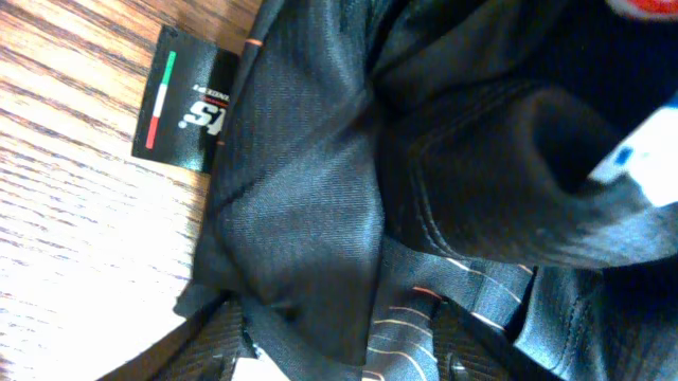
* **camera range to the spot at pixel (91, 278):** 3.6 in
* **the spot at pixel (67, 328) depth:** 3.7 in
* **the spot at pixel (162, 233) distance to camera:** 3.6 in
* **the spot at pixel (384, 140) distance from viewpoint:** 3.3 in
* **the spot at pixel (433, 237) distance from viewpoint:** 2.9 in
* **deeper of the spot at pixel (296, 60) and the spot at pixel (406, 364):** the spot at pixel (406, 364)
* **direct distance the spot at pixel (91, 278)–the spot at pixel (296, 60):** 3.1 in
